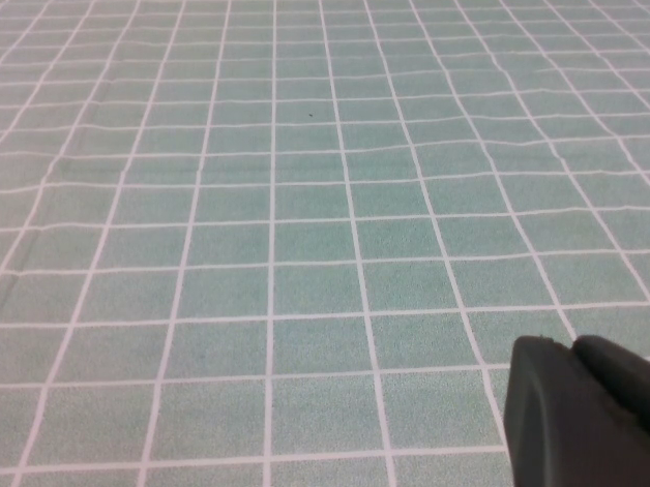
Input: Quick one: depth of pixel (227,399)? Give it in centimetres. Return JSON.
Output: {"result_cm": 20.0}
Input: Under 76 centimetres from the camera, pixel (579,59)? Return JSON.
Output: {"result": true}
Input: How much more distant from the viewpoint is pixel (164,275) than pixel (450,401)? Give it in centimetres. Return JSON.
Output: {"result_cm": 4.8}
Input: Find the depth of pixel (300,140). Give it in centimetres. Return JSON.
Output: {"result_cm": 33.6}
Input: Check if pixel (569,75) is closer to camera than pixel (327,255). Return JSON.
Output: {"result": false}
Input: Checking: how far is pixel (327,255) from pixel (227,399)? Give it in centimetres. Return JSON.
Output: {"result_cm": 8.1}
